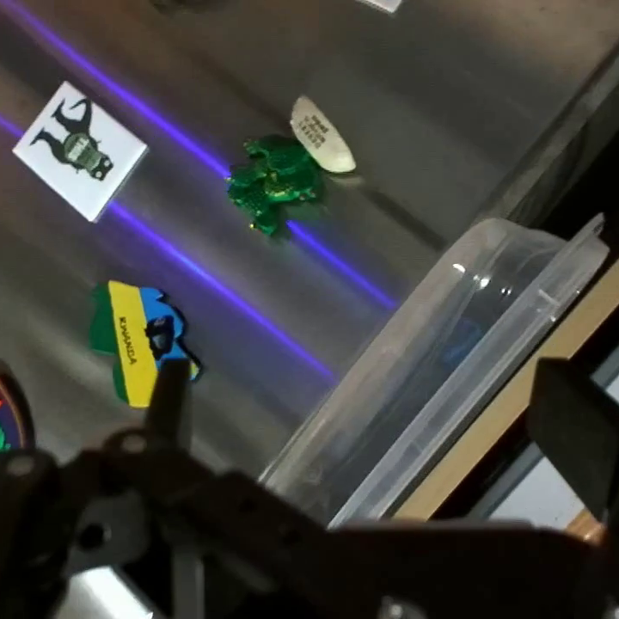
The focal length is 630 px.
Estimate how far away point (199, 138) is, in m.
0.337
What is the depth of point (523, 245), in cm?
27.9
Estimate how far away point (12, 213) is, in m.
0.377
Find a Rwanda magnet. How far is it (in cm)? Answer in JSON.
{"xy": [135, 323], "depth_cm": 33.1}
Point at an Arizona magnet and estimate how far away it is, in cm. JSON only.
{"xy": [82, 151], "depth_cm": 36.2}
